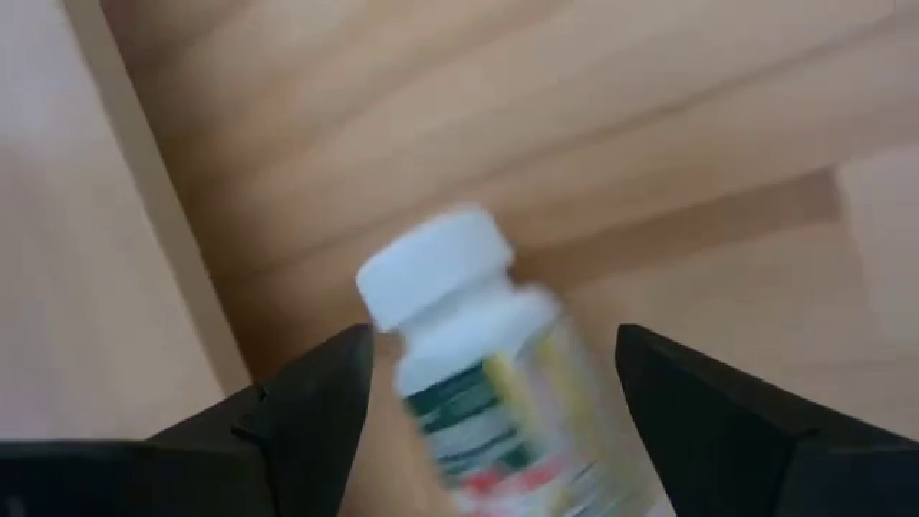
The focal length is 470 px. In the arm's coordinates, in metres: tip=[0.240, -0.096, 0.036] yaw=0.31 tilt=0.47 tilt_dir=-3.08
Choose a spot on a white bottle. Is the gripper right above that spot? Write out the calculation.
White bottle: pixel (454, 289)
Where the gripper would land: (552, 289)
Gap right in the image ≈ -0.012 m
Gap up in the image ≈ 0.012 m
Image right, in the arm's axes = (cos(yaw), sin(yaw)) = (cos(0.31), sin(0.31)) = (0.952, 0.305)
Image up, in the arm's axes = (-sin(yaw), cos(yaw)) = (-0.305, 0.952)
Move = gap right × image right + gap up × image up = -0.012 × (0.952, 0.305) + 0.012 × (-0.305, 0.952) = (-0.015, 0.008) m
Goal = tip + move = (0.240, -0.096) + (-0.015, 0.008) = (0.225, -0.088) m
Distance to move = √((-0.015)² + 0.008²) = 0.017 m
Lined up (within 0.02 m)? 0.017 < 0.02, so yes
